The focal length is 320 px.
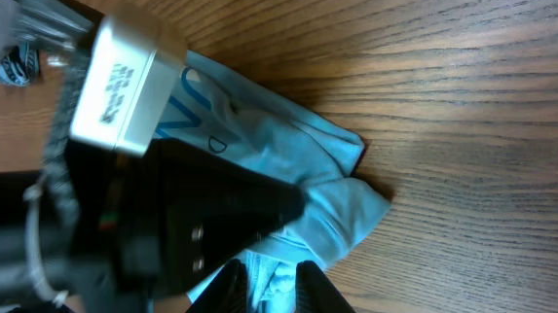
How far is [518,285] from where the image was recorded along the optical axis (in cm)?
16.9

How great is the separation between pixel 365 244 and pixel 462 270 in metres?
0.057

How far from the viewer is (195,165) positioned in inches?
5.80

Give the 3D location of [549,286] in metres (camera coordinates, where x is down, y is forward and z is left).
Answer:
(0.066, 0.162, -0.137)

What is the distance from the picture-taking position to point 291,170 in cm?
21.4

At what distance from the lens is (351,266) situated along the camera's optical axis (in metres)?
0.225

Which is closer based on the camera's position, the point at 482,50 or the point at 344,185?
the point at 482,50

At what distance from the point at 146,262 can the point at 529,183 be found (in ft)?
0.584

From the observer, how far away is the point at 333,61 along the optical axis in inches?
7.71

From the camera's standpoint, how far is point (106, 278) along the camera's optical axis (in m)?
0.105

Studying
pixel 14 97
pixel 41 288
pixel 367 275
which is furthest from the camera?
pixel 14 97

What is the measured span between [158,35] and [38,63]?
0.465 m

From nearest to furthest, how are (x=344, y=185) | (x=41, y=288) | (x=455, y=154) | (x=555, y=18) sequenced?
1. (x=41, y=288)
2. (x=555, y=18)
3. (x=455, y=154)
4. (x=344, y=185)

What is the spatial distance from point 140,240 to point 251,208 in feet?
0.190

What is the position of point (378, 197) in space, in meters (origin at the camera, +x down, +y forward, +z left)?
(0.025, 0.195, -0.061)

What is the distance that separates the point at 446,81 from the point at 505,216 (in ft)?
0.250

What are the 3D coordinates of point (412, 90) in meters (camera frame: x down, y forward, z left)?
(-0.036, 0.175, -0.073)

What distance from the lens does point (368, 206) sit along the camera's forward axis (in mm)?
193

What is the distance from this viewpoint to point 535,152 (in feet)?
0.498

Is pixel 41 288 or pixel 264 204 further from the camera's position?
pixel 264 204

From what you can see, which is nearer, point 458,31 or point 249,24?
point 458,31

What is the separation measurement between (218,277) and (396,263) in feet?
0.532

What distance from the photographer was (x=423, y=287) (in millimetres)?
199
